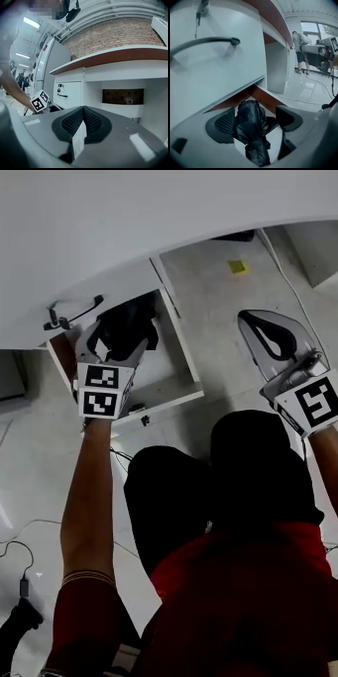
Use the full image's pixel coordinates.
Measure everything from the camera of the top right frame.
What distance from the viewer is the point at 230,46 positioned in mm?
63

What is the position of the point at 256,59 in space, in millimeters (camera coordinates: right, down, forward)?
(7, -65, 122)

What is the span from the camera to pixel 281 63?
54.0 centimetres

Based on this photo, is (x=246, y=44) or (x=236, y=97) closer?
(x=246, y=44)

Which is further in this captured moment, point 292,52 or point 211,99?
point 292,52

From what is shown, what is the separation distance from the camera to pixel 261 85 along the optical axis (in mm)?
209

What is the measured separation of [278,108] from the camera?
2.73 inches

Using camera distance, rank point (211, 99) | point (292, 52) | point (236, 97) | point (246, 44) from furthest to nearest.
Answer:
point (292, 52) → point (236, 97) → point (246, 44) → point (211, 99)

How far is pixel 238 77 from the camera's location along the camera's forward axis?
0.093 m

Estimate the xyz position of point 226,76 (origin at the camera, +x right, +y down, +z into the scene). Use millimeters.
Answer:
(-46, -12, 75)

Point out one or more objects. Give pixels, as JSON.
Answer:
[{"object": "key", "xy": [199, 11]}, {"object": "dark bar handle", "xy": [196, 42]}, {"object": "umbrella", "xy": [251, 126]}]

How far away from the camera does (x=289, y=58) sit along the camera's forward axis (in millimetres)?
667

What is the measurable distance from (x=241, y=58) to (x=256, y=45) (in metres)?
0.062

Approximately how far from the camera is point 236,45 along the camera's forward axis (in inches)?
2.69

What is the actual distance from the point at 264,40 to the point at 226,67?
580 mm

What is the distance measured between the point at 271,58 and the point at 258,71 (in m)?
0.594

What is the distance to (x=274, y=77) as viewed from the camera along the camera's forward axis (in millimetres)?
683

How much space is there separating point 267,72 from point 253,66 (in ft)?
2.134
